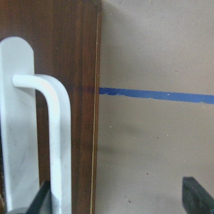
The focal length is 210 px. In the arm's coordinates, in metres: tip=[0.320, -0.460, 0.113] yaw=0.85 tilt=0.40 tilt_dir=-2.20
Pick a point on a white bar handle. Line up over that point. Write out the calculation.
White bar handle: at (59, 133)
Spot straight below the gripper: (146, 142)
Gap right in the image ≈ -0.021 m
Gap up in the image ≈ 0.050 m
Image right, in the arm's axes = (cos(yaw), sin(yaw)) = (cos(0.85), sin(0.85)) = (0.660, 0.751)
Image up, in the arm's axes = (-sin(yaw), cos(yaw)) = (-0.751, 0.660)
Move = gap right × image right + gap up × image up = -0.021 × (0.660, 0.751) + 0.050 × (-0.751, 0.660) = (-0.051, 0.017) m
New position = tip + move = (0.320, -0.460) + (-0.051, 0.017) = (0.269, -0.443) m
Length of the move = √((-0.051)² + 0.017²) = 0.054 m
Already lined up (within 0.02 m)? 0.054 ≥ 0.02, so no
